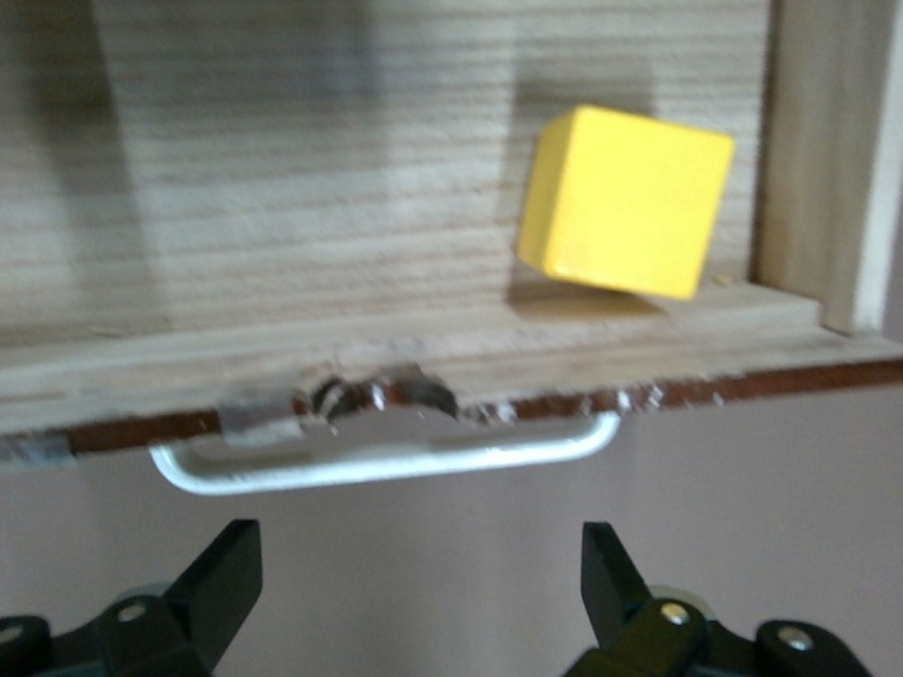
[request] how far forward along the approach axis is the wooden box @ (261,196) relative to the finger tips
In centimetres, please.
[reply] 4.4 cm.
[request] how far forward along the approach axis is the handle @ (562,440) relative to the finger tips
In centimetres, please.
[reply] 3.9 cm.
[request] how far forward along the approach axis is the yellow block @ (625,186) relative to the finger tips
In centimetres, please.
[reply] 0.6 cm.
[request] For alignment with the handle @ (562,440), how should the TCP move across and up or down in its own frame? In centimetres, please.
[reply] 4.9 cm right and 2.4 cm up.
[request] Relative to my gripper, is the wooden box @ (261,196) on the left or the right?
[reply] Left.
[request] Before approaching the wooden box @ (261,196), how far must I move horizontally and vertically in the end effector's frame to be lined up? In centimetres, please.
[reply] 6.0 cm left and 11.3 cm up.
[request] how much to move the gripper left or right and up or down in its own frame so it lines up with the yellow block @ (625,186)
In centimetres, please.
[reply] 6.0 cm right and 10.9 cm up.
